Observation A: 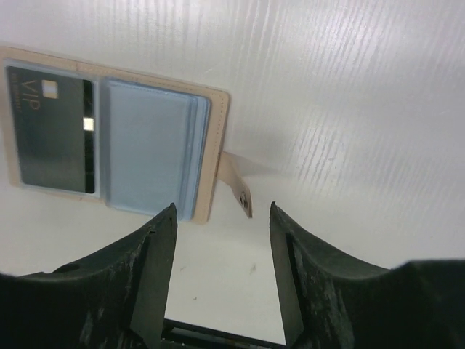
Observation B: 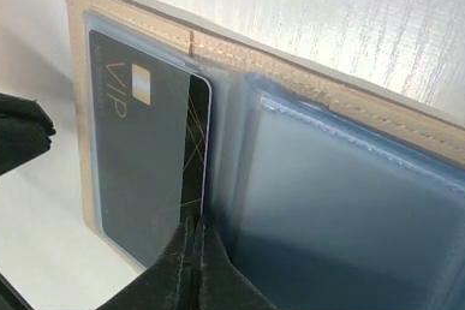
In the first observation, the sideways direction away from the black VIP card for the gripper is right.
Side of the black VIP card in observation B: left.
